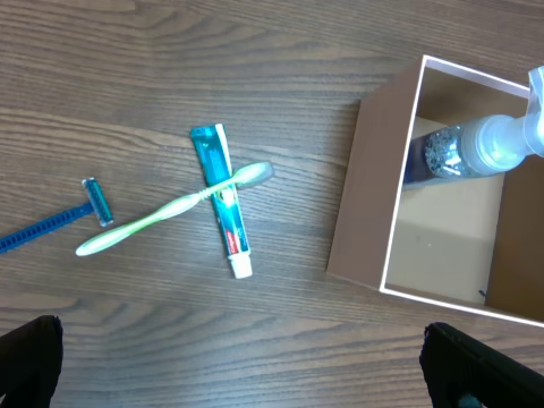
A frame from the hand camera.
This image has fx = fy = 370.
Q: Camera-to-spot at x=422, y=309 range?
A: About 393 millimeters
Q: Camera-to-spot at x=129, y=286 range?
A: About 326 millimeters
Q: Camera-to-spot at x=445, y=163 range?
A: About 288 millimeters
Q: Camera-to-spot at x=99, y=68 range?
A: About 332 millimeters
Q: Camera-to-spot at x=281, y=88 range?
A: About 373 millimeters
